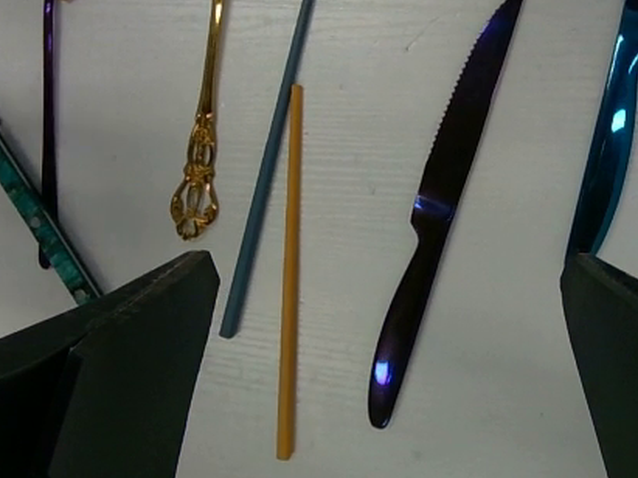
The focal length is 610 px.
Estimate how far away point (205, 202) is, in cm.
30.8
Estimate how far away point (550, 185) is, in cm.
27.4
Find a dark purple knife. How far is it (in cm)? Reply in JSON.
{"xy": [449, 176], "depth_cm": 28.1}
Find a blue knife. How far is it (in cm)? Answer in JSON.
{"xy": [632, 75], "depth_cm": 26.1}
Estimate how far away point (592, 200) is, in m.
0.269
